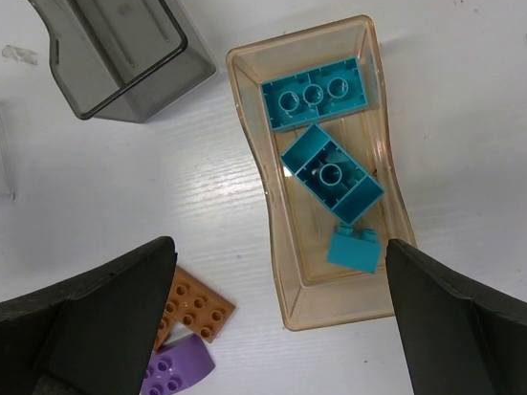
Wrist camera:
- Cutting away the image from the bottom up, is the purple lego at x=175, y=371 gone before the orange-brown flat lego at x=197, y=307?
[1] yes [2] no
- 1
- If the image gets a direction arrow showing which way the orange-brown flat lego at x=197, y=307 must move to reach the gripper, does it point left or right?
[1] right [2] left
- 1
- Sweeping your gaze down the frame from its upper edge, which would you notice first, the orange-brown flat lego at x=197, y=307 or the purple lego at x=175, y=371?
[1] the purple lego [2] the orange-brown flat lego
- 2
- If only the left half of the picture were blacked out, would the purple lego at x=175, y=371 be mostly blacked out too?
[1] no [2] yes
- 2
